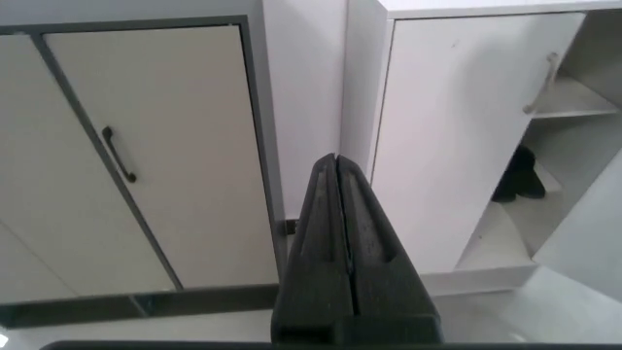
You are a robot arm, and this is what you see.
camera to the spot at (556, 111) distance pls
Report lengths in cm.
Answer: Roughly 62.3 centimetres.
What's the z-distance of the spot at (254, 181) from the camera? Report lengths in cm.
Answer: I'd say 58.3 centimetres.
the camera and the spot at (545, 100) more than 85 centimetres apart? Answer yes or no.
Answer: No.
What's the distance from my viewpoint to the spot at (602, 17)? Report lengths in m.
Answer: Somewhere near 0.654 metres.
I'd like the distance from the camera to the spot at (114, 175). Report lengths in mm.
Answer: Its depth is about 541 millimetres.
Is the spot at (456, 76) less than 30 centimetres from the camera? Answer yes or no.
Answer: No.
